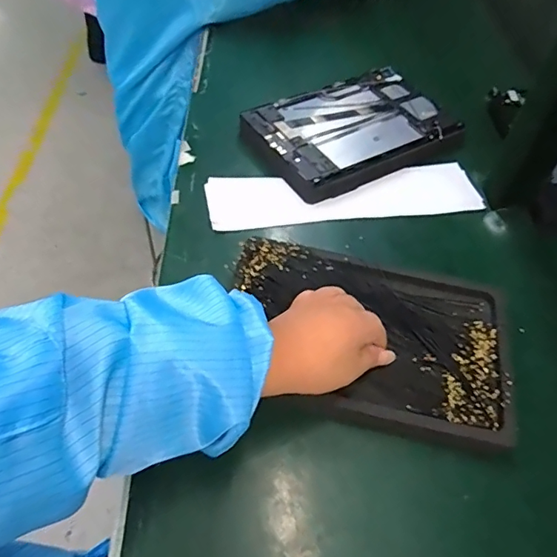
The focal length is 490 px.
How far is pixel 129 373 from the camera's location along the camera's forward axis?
0.888 feet

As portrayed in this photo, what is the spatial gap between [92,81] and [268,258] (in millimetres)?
1861

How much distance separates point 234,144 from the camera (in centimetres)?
60.5

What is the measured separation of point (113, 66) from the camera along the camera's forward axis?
35.55 inches

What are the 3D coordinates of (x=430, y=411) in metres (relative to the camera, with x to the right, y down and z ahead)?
(0.120, 0.105, 0.388)

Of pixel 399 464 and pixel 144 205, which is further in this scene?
pixel 144 205

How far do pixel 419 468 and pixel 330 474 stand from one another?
0.068 m

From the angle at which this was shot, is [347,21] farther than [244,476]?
Yes

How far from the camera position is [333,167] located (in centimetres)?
54.7

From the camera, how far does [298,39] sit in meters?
1.073

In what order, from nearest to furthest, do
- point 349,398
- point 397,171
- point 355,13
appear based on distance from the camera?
point 349,398 → point 397,171 → point 355,13

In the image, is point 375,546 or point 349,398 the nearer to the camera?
point 375,546

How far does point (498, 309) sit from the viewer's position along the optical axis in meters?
0.452

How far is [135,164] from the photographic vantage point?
1050 mm

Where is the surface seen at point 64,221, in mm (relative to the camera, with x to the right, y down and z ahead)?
(-698, -185, 1609)

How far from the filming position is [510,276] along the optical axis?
513 millimetres

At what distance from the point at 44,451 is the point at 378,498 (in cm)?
24.0

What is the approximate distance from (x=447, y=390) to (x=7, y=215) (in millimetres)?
1701

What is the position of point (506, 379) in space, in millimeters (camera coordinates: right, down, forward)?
(186, 83, 403)

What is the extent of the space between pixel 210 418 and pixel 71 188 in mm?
1515

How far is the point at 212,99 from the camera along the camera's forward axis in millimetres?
1124

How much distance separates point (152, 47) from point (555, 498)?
82.6 cm

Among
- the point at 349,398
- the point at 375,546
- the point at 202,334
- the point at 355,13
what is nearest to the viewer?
the point at 202,334
